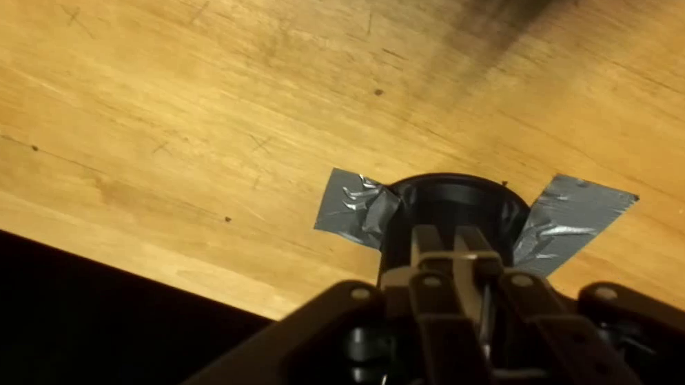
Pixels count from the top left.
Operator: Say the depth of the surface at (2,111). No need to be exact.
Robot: Approximately 0.32m.
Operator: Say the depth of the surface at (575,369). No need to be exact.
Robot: Approximately 0.09m.
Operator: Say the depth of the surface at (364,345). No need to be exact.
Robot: Approximately 0.12m.
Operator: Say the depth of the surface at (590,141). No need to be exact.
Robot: Approximately 0.25m.
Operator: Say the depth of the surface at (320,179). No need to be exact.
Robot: Approximately 0.31m.
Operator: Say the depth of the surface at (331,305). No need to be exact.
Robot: Approximately 0.11m.
